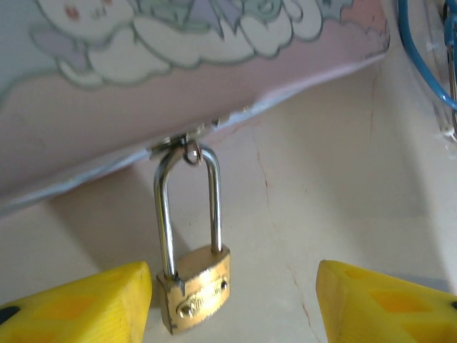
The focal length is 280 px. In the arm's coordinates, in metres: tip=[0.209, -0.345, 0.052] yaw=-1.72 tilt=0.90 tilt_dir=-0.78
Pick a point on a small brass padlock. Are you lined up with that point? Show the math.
Small brass padlock: pixel (197, 286)
Spot straight below the gripper: (209, 271)
Error right in the image ≈ -0.004 m
Error up in the image ≈ -0.006 m
Image right, in the arm's axes = (cos(yaw), sin(yaw)) = (cos(-1.72), sin(-1.72)) = (-0.149, -0.989)
Image up, in the arm's axes = (-sin(yaw), cos(yaw)) = (0.989, -0.149)
Move = error right × image right + error up × image up = -0.004 × (-0.149, -0.989) + (-0.006) × (0.989, -0.149) = (-0.005, 0.005) m
Target = tip + move = (0.209, -0.345) + (-0.005, 0.005) = (0.204, -0.340) m
Distance to move = √((-0.005)² + 0.005²) = 0.007 m
Lined up (within 0.02 m)? 0.007 < 0.02, so yes
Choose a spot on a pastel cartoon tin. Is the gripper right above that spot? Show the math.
Pastel cartoon tin: pixel (143, 86)
Spot straight below the gripper: (209, 271)
Error right in the image ≈ -0.045 m
Error up in the image ≈ 0.037 m
Image right, in the arm's axes = (cos(yaw), sin(yaw)) = (cos(-1.72), sin(-1.72)) = (-0.149, -0.989)
Image up, in the arm's axes = (-sin(yaw), cos(yaw)) = (0.989, -0.149)
Move = error right × image right + error up × image up = -0.045 × (-0.149, -0.989) + 0.037 × (0.989, -0.149) = (0.043, 0.039) m
Target = tip + move = (0.209, -0.345) + (0.043, 0.039) = (0.252, -0.306) m
Distance to move = √(0.043² + 0.039²) = 0.058 m
Lined up (within 0.02 m)? 0.058 ≥ 0.02, so no
